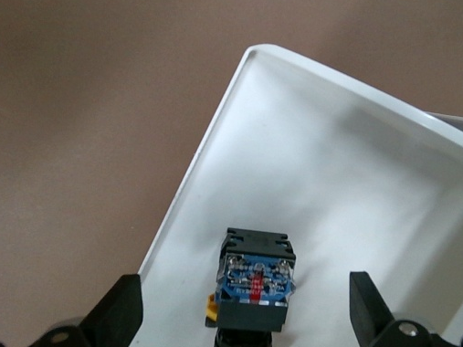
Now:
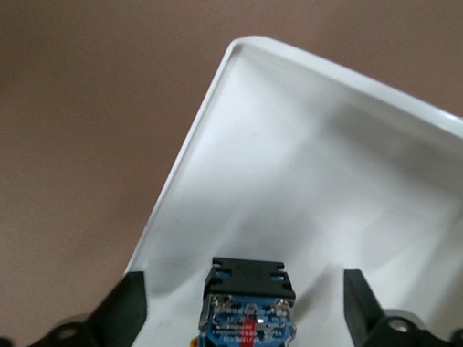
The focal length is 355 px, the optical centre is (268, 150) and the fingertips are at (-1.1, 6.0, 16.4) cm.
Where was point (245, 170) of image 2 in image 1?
[256, 154]
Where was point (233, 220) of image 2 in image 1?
[245, 196]
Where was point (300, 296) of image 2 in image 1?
[300, 262]
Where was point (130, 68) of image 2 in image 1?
[155, 66]
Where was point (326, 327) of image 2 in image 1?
[321, 289]
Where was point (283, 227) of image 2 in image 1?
[287, 204]
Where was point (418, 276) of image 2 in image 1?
[404, 249]
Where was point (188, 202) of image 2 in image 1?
[208, 181]
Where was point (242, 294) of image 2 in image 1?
[252, 254]
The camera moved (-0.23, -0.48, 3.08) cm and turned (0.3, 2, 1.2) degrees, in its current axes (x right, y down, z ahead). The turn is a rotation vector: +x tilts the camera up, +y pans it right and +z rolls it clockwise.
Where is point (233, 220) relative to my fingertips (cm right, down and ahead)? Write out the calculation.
In image 1: (245, 196)
Lens distortion: small
Without the rotation = (245, 196) rotated by (-0.3, -2, -1.2) degrees = (233, 199)
Shift in y = 199 - 220 = -21 px
Pixels from centre = 199 - 150 = 49 px
Depth = (focal length · move down - pixels from centre · move ahead) / shift = (355 · (-0.48) - 49 · 3.08) / (-21) = (-170.4 - 150.92) / (-21) = -321.32 / (-21) = 15.3 cm
Right of the camera = (x - centre x) · depth / focal length = (233 - 268) · 15.3 / 355 = -1.5 cm
Down from the camera = (y - centre y) · depth / focal length = (220 - 150) · 15.3 / 355 = 3.0 cm
From the fingertips = (right, down, depth) - fingertips = (-1.5, 3.0, 15.3) - (-1.1, 6.0, 16.4) = (-0.4, -3.0, -1.1) cm
If I closed now, would that point be between the fingertips? no
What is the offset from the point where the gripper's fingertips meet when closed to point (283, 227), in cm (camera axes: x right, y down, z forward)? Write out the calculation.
In image 1: (287, 204)
Lens distortion: small
Without the rotation = (287, 204) rotated by (-0.3, -2, -1.2) degrees = (276, 206)
Shift in y = 206 - 227 = -21 px
Pixels from centre = 206 - 150 = 56 px
Depth = (focal length · move down - pixels from centre · move ahead) / shift = (355 · (-0.48) - 56 · 3.08) / (-21) = (-170.4 - 172.48) / (-21) = -342.88 / (-21) = 16.3 cm
Right of the camera = (x - centre x) · depth / focal length = (283 - 268) · 16.3 / 355 = 0.7 cm
Down from the camera = (y - centre y) · depth / focal length = (227 - 150) · 16.3 / 355 = 3.5 cm
From the fingertips = (right, down, depth) - fingertips = (0.7, 3.5, 16.3) - (-1.1, 6.0, 16.4) = (1.8, -2.5, -0.1) cm
If I closed now, would that point be between the fingertips? no
